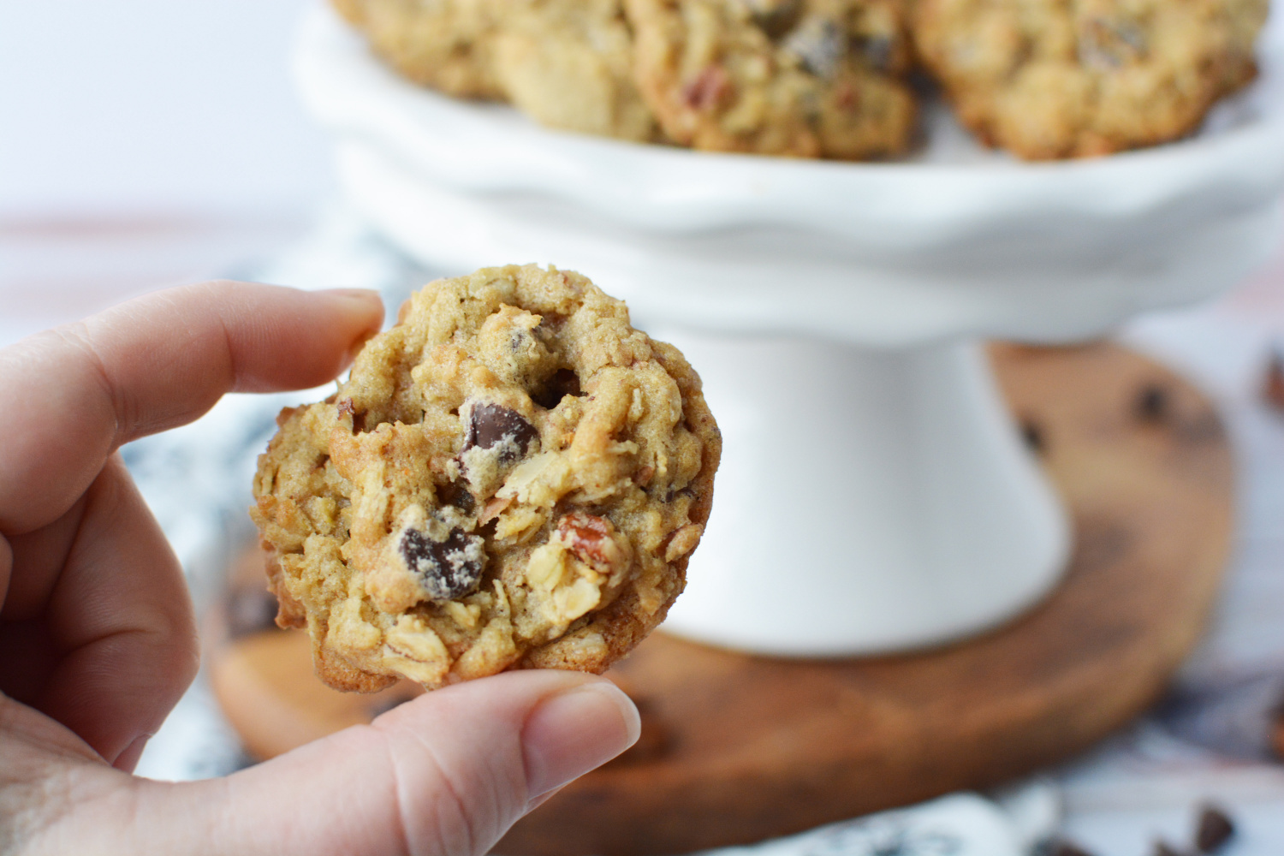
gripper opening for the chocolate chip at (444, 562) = 1.1 cm
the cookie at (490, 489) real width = 6.0 cm
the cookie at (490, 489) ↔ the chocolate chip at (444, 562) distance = 1.1 cm
